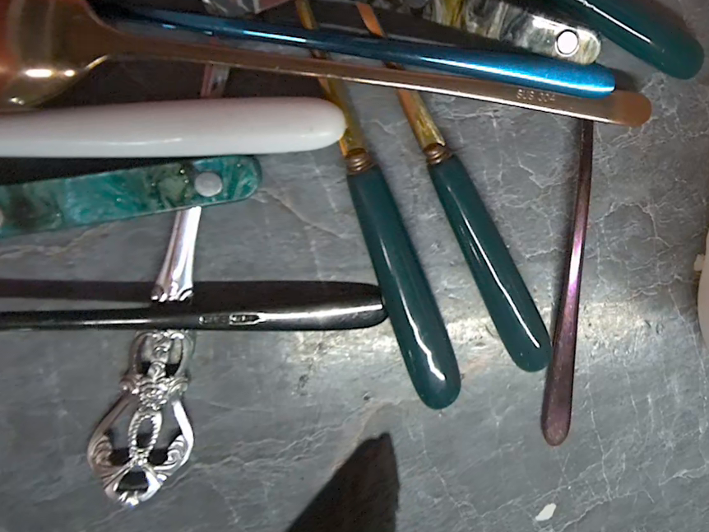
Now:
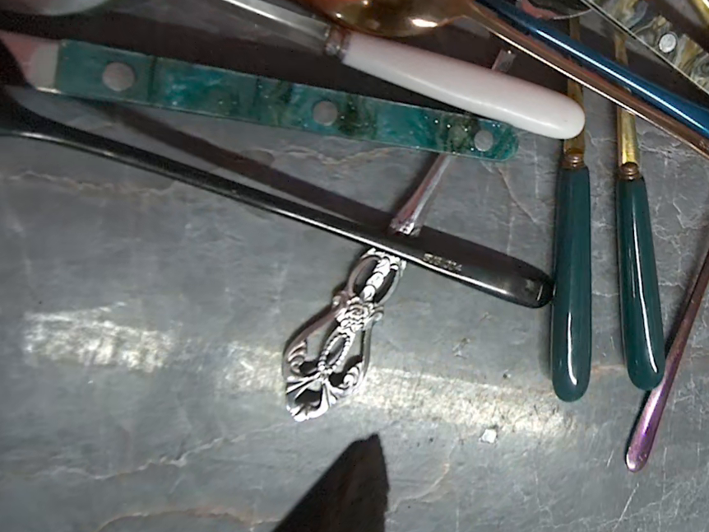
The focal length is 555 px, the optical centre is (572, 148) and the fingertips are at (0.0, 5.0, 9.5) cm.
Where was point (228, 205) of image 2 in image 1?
out of view
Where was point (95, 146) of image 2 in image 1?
out of view
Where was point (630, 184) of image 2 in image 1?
[439, 168]
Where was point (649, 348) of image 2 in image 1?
[526, 330]
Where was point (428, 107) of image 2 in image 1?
[119, 169]
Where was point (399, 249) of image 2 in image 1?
[171, 321]
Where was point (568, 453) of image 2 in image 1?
[472, 447]
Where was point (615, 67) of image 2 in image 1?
[364, 43]
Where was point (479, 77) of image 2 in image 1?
[170, 116]
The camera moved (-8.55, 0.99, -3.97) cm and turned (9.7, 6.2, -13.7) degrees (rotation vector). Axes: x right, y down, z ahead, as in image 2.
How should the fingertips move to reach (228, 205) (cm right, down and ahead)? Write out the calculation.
Same point in image 1: out of view, so can't triangulate
Estimated depth ≈ 15.9 cm
Right of the camera = (x - centre x) × depth / focal length = (228 - 572) × 15.9 / 555 = -9.9 cm
Down from the camera = (y - centre y) × depth / focal length = (205 - 148) × 15.9 / 555 = 1.6 cm
Offset = (right, down, depth) - fingertips = (-9.9, 1.6, 15.9) - (0.0, 5.0, 9.5) = (-9.9, -3.4, 6.4) cm
Between the fingers? no
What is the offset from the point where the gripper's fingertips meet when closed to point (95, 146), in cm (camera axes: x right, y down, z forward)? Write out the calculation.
Same point in image 1: out of view, so can't triangulate
Estimated depth ≈ 13.4 cm
Right of the camera = (x - centre x) × depth / focal length = (95 - 572) × 13.4 / 555 = -11.5 cm
Down from the camera = (y - centre y) × depth / focal length = (146 - 148) × 13.4 / 555 = 0.0 cm
Offset = (right, down, depth) - fingertips = (-11.5, 0.0, 13.4) - (0.0, 5.0, 9.5) = (-11.5, -5.0, 3.9) cm
Between the fingers? no
